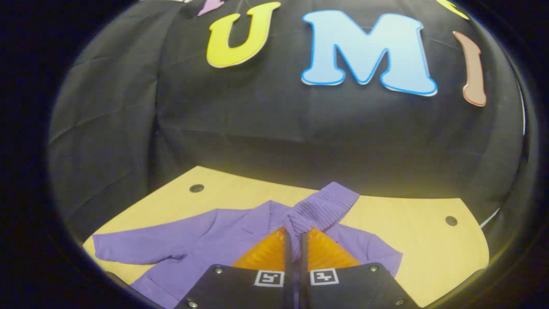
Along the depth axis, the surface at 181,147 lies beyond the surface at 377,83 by 401 mm.
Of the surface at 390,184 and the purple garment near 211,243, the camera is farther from the surface at 390,184.
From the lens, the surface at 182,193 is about 484 mm away.
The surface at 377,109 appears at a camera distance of 339 mm.
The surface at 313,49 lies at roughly 355 mm from the camera.
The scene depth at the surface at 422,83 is 247 mm.
